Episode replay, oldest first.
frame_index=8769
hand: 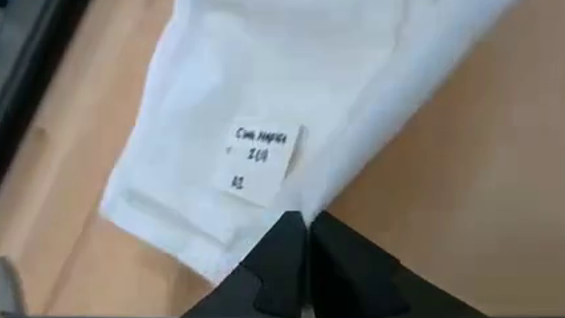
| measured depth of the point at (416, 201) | 16.0 centimeters |
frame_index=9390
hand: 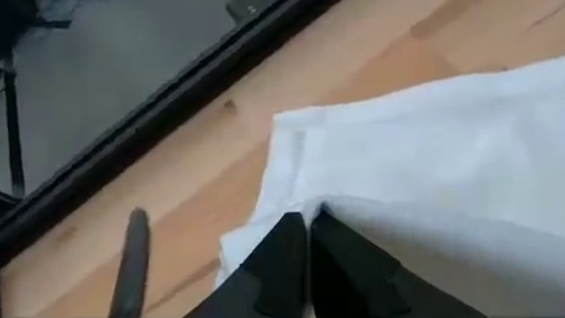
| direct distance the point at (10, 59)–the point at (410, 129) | 263.9 centimeters |
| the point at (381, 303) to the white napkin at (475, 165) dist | 14.8 centimeters |
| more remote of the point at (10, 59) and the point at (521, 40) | the point at (10, 59) |
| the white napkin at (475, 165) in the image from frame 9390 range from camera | 19.0 centimeters |
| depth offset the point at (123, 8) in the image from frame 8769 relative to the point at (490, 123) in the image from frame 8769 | 11.4 centimeters |
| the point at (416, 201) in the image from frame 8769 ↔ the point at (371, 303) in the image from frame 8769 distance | 10.5 centimeters |
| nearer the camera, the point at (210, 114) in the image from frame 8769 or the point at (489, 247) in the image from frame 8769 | the point at (489, 247) in the image from frame 8769 |
